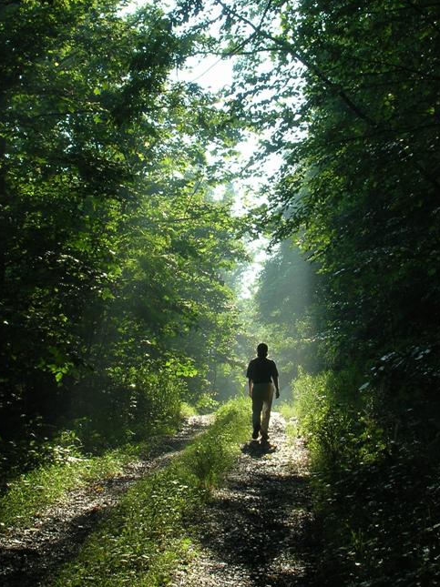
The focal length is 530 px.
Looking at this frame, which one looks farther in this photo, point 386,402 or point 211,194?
point 211,194

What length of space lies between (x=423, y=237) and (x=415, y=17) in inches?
115

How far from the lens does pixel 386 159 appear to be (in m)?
6.93

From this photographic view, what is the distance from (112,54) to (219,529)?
35.2 feet

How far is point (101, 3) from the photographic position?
13409 mm

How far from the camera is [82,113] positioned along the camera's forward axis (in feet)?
37.1

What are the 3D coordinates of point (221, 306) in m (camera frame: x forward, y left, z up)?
(30.21, -0.10, -0.73)

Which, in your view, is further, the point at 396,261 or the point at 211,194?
the point at 211,194

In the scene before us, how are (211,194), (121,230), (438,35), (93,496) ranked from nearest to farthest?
(438,35) → (93,496) → (121,230) → (211,194)

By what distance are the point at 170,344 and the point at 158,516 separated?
21368 millimetres

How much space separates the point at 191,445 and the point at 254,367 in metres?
2.44

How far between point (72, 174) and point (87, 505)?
18.9ft

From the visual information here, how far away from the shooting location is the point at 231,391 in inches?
2684

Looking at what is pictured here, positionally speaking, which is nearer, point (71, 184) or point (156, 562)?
point (156, 562)

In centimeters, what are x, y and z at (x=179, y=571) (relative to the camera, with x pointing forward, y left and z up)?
(530, 41, -280)

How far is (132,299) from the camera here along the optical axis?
14297 mm

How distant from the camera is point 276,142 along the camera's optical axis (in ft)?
31.4

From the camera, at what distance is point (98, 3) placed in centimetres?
1303

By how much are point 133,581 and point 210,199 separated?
2754 inches

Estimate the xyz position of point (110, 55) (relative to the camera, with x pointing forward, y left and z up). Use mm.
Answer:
(12542, 2592, 5634)

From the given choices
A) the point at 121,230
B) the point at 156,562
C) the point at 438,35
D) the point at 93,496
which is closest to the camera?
the point at 156,562

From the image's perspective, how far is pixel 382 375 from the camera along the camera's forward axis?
5.76 m

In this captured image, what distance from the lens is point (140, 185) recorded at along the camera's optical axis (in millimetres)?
15821
